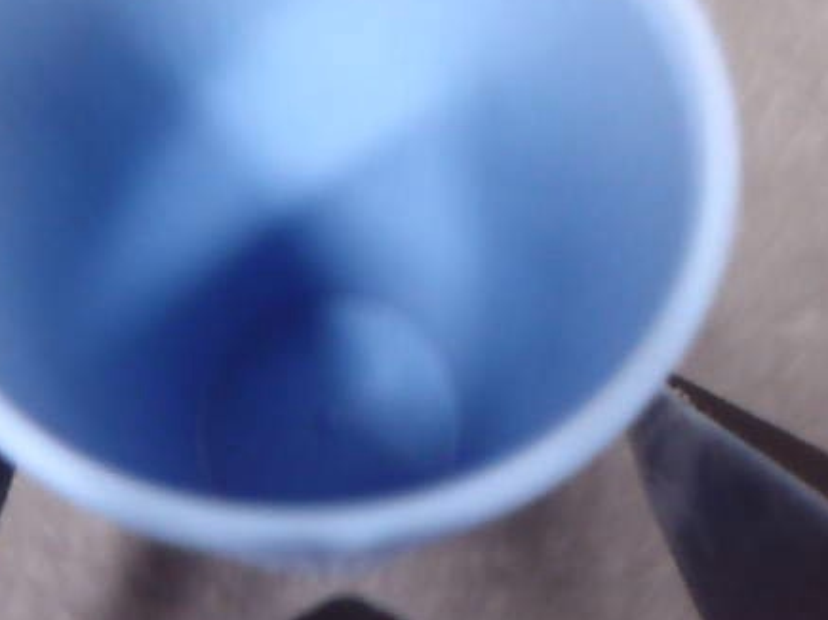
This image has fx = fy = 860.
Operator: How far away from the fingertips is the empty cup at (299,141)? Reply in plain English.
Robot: The empty cup at (299,141) sits 0.038 metres from the gripper's fingertips.
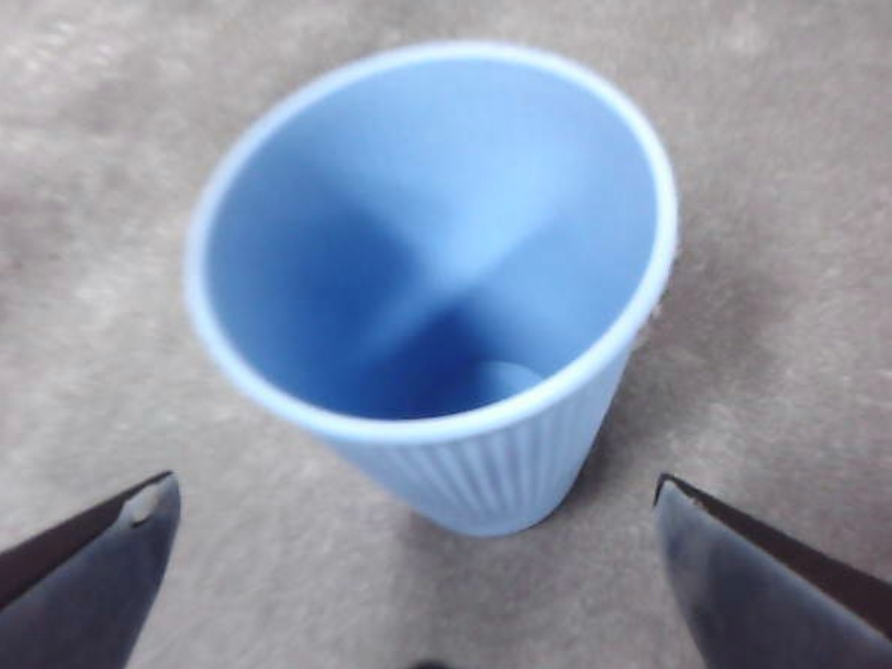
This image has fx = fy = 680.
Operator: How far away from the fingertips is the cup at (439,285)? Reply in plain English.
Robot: The cup at (439,285) sits 0.060 metres from the gripper's fingertips.
